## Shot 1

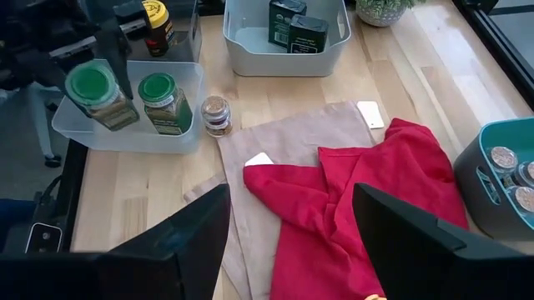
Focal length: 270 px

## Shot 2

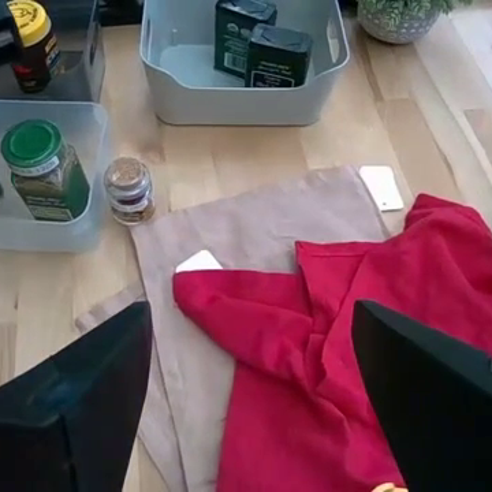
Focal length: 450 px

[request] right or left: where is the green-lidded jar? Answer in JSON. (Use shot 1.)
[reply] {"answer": "left"}
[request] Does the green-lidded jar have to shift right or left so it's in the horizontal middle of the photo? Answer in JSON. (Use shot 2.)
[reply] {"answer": "right"}
